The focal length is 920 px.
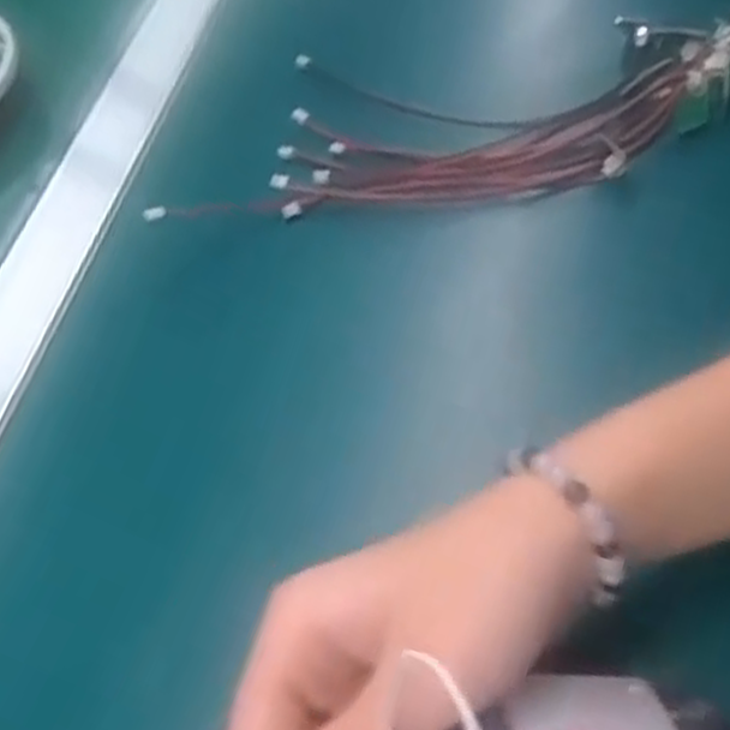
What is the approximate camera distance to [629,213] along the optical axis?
0.403m

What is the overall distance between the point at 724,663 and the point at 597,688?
0.078 metres

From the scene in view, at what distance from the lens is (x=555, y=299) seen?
43.0 centimetres

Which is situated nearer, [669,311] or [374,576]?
[374,576]

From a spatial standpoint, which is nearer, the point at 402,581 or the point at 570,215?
the point at 402,581

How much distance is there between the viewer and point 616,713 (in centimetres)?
21.3

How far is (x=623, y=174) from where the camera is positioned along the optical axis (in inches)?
15.63

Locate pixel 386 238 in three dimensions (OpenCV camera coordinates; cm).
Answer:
(1.1, -5.7, 42.4)

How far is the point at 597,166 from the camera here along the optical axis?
15.65 inches

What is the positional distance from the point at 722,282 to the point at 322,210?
18.5 centimetres

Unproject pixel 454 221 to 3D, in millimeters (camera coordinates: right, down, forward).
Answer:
(42, -64, 416)

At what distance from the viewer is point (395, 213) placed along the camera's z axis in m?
0.416

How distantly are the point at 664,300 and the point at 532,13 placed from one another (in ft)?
0.587

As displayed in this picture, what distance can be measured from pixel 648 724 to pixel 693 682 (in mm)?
72

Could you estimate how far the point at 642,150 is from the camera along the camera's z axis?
40.3 centimetres

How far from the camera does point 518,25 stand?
0.498 meters

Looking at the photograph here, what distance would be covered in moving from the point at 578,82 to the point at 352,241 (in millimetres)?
177

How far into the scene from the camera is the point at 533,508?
0.739ft

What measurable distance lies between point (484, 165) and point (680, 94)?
92mm

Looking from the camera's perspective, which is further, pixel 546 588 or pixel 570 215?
pixel 570 215

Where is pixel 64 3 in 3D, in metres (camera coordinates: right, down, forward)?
(-0.661, -0.809, 2.183)
